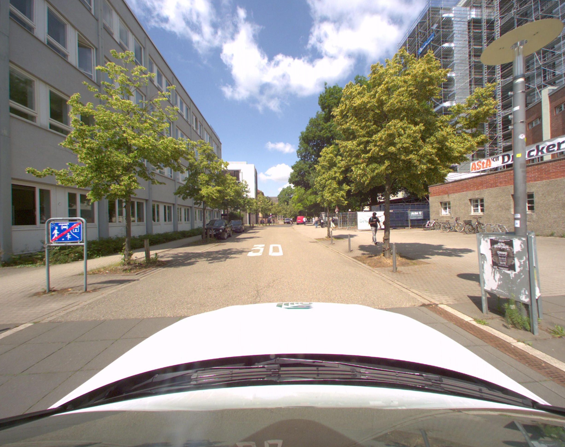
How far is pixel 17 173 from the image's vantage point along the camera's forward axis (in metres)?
8.73

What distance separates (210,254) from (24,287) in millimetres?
5473

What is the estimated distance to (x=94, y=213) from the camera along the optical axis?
1257 centimetres

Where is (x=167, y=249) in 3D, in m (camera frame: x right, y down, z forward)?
(-6.06, 1.37, 12.11)

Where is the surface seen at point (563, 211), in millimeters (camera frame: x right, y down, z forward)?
(14401, -612, 10794)

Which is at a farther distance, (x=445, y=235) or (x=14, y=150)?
(x=445, y=235)

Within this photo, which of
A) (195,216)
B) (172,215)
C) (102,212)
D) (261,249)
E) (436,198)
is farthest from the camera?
(195,216)

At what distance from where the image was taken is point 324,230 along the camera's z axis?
84.1 ft

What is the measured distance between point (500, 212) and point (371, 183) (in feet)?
39.9

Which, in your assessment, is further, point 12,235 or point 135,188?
point 12,235

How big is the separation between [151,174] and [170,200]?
13.9m

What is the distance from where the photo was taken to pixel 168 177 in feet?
69.1

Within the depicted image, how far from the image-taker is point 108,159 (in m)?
5.99

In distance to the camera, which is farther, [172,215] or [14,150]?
[172,215]

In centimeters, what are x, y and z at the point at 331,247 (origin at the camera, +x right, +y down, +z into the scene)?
(260, 121, 1153)

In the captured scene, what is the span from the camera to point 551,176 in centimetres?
1120

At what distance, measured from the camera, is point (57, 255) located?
8.55 meters

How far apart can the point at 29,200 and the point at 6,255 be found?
522 cm

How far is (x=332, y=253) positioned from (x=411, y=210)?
17790 millimetres

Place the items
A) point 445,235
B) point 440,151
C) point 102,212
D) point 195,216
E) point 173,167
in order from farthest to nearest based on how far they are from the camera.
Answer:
point 195,216 > point 445,235 > point 102,212 > point 173,167 > point 440,151

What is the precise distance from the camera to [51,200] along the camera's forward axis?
10.2 metres

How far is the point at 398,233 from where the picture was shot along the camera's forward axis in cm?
1778

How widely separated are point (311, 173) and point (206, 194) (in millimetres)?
20705
